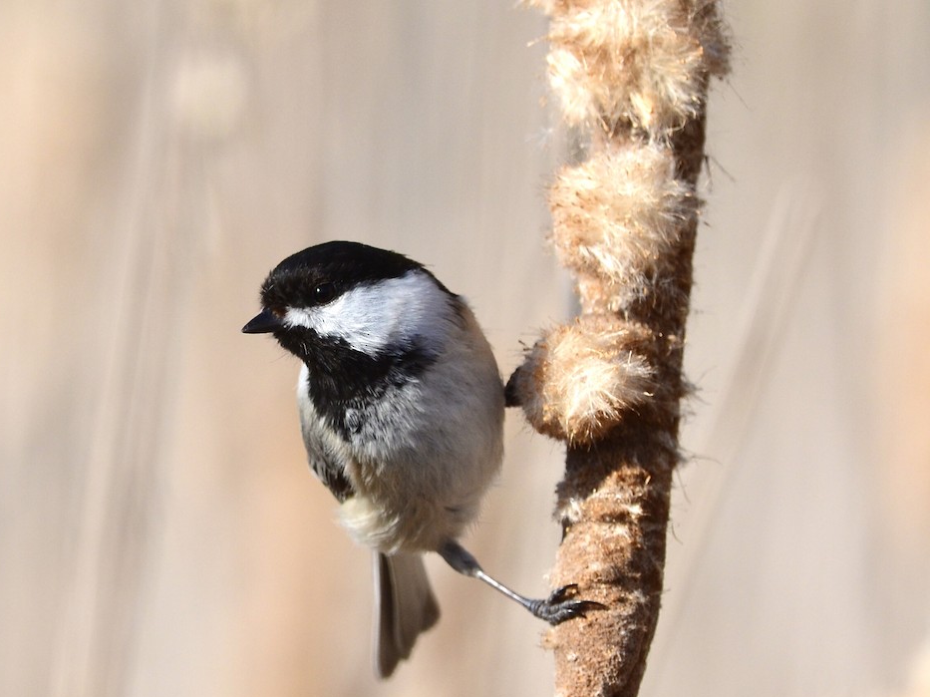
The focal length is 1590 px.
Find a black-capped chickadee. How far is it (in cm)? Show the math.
Location: (394, 418)
Opposite edges: (340, 242), (434, 623)
Size in pixels = √((434 − 340)² + (623 − 242)²) = 392 px
True size ≈ 9.2 cm
Distance = focal length × true size ÷ size in pixels = 1590 × 9.2 ÷ 392 = 37.3 cm
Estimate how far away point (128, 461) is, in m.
0.361
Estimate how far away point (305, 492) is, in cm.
41.1
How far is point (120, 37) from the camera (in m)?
0.422
